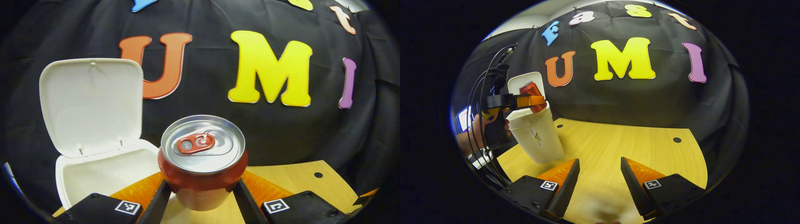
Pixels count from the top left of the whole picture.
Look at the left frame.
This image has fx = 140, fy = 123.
Tell me how far into the scene the point at (240, 172) sits, measured from the camera.
9.3 centimetres
Tell me how far into the scene the bin located at (99, 173) sits, measured from the camera.
20.9 centimetres
Tell me how far into the scene the upright pop can located at (202, 157) sits, measured from the camera.
9.1 centimetres
